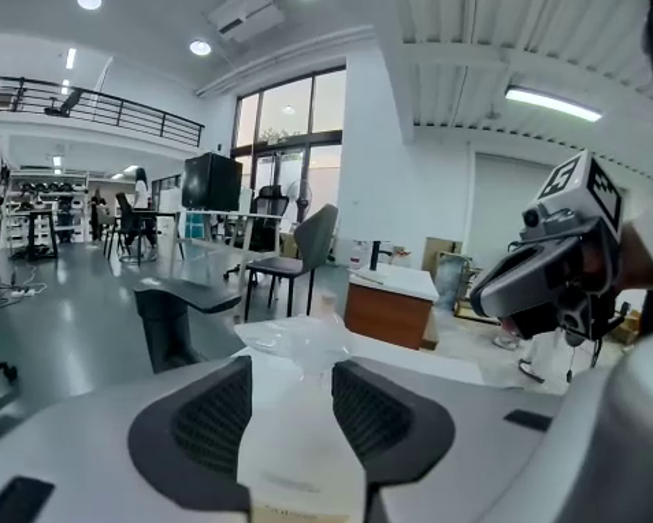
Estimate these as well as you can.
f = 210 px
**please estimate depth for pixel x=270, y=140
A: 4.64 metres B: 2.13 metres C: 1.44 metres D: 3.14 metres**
A

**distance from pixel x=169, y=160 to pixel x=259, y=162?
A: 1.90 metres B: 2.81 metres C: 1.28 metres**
B

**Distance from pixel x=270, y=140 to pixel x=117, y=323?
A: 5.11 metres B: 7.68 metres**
A

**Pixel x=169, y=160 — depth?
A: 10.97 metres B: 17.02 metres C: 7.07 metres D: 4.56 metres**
D

